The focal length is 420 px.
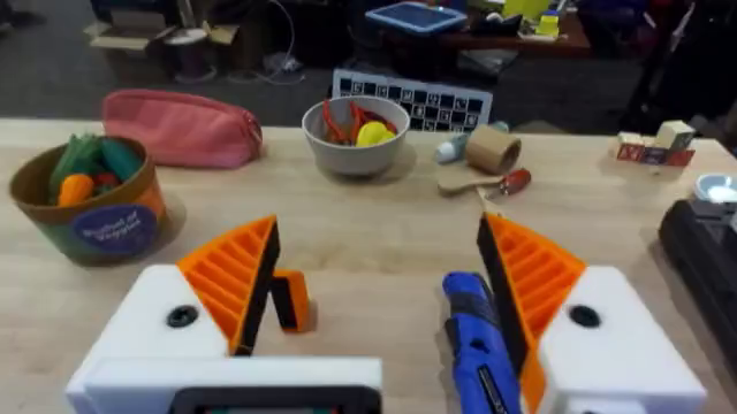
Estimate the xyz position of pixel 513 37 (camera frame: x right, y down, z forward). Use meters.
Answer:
(0.444, -0.522, 1.342)

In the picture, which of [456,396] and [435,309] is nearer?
[456,396]

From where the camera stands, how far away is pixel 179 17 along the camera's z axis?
10.429 ft

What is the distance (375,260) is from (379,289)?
42 mm

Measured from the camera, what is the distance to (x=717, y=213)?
446 millimetres

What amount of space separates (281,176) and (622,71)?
320.3 centimetres

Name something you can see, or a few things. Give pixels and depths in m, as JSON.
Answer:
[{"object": "blue screwdriver", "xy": [478, 344], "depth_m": 0.362}]

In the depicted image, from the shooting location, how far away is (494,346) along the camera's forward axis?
354 mm

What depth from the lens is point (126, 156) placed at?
49.5 centimetres

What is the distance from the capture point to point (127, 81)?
307.4cm

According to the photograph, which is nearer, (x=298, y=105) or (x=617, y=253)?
(x=617, y=253)

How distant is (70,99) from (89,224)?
3064 millimetres

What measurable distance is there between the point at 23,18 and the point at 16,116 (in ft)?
7.725

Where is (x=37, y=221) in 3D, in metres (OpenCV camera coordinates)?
(-0.336, 0.021, 0.421)

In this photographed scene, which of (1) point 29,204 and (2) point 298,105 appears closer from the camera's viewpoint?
(1) point 29,204

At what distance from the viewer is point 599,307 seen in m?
0.120

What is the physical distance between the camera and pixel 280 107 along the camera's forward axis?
2723mm

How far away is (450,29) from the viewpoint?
1382 mm
